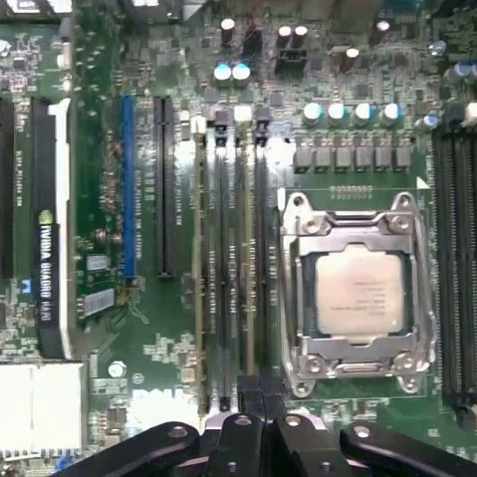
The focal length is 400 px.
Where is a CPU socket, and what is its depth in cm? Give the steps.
Location: (357, 317)
Edge pixels: (278, 293), (431, 288)
Apparent size = √((431 - 278)² + (293 - 288)²) = 153 px
Physical size ≈ 7.8 cm
Depth = focal length · physical size / apparent size = 400 · 7.8 / 153 = 20.4 cm
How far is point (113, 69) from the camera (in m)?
0.173
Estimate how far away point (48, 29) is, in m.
0.203
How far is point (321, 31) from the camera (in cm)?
20.7
